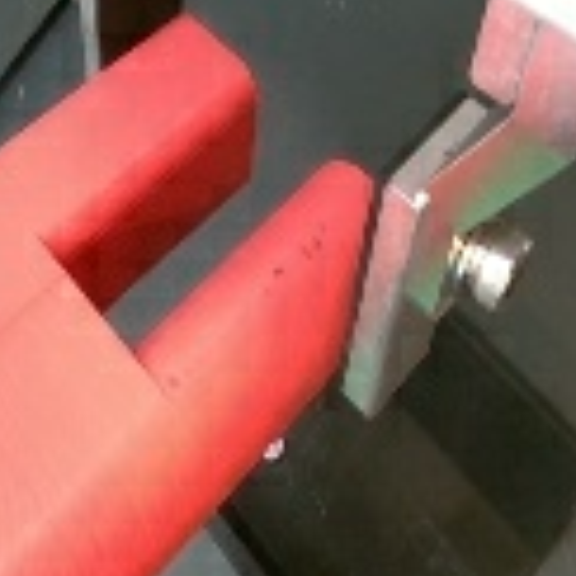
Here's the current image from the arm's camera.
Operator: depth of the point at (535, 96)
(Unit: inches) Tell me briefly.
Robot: Roughly 4.4 in.
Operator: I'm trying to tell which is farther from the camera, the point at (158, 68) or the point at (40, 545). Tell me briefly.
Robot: Farther: the point at (158, 68)
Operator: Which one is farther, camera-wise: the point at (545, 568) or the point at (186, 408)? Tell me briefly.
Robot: The point at (545, 568), I'd say.
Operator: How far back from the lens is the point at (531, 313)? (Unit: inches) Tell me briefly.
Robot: 12.2 in from the camera.
